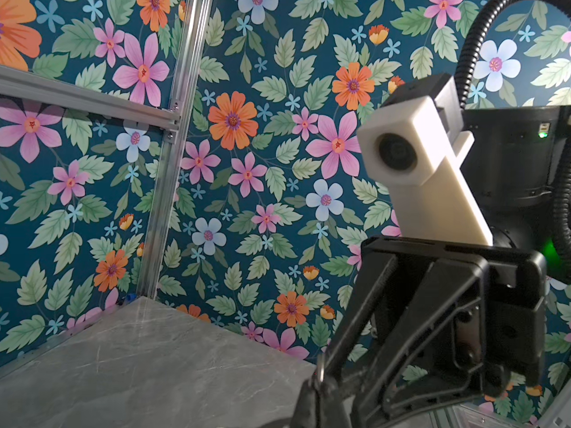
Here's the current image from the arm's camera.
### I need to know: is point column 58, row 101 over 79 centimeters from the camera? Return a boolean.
False

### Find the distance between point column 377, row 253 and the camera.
17.1 centimeters or so.

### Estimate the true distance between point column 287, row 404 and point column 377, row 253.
It comes to 48.7 centimeters.

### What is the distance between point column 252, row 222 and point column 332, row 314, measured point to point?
It comes to 28.7 centimeters.

